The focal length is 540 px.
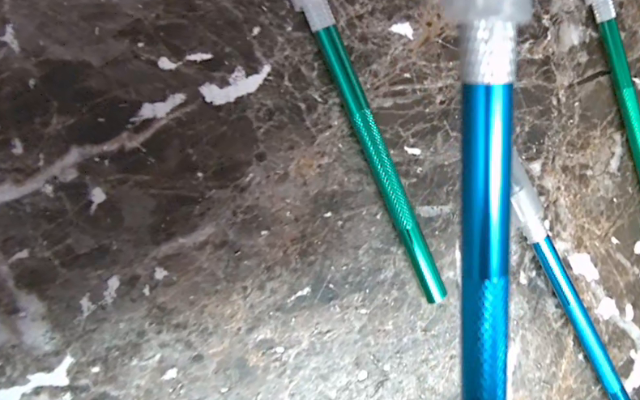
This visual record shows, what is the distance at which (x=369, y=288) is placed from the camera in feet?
0.63

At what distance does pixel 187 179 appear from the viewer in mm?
185

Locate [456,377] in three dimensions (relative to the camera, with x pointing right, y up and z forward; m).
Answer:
(0.050, -0.060, 0.198)

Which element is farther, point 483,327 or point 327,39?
point 327,39

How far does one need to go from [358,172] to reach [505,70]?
4.81 inches

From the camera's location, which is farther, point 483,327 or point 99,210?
point 99,210

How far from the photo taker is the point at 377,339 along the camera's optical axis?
0.638 feet

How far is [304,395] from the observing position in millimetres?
193

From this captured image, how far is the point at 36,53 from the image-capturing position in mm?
179

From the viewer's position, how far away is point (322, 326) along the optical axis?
192 mm

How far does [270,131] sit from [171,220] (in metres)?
0.04

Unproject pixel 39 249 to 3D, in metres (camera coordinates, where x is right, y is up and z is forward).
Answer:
(-0.073, -0.012, 0.183)

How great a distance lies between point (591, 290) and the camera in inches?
7.99

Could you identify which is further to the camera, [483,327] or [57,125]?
[57,125]

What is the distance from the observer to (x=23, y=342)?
0.18 meters

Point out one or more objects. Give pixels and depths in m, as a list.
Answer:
- capped blue knife [582, 323]: 0.194 m
- capped green knife [373, 149]: 0.185 m
- blue carving knife [484, 216]: 0.075 m

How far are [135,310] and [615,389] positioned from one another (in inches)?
6.69

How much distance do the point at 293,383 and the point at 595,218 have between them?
12.4 cm
